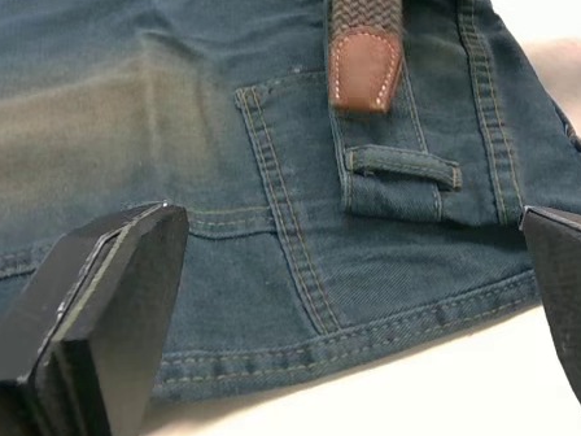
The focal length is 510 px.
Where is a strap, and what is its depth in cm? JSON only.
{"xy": [367, 12], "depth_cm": 21.2}
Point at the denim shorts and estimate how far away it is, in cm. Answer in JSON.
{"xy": [134, 61], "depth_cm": 25.1}
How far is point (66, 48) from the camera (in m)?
0.260
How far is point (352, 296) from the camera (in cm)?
19.1
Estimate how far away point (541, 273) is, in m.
0.095
